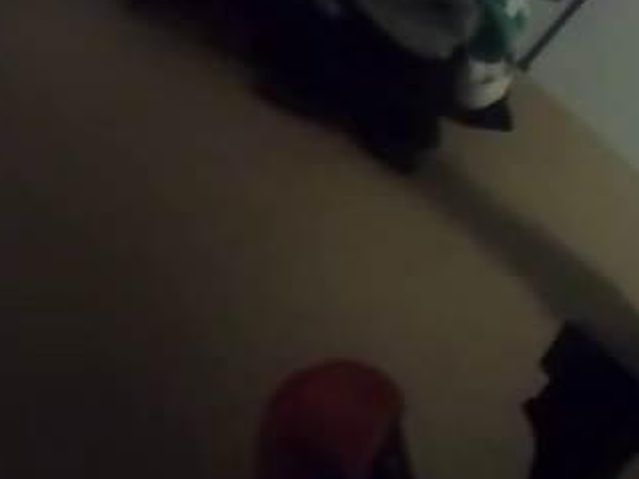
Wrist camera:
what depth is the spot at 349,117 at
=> It's 54.9 cm away.
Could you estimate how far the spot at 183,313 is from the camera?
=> Depth: 40.0 cm.
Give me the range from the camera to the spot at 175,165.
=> The camera is 46.1 cm from the spot at 175,165.
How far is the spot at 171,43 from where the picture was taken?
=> That's 53.1 cm.
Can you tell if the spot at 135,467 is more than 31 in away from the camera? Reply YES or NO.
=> NO.
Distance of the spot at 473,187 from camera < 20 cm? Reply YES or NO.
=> NO.
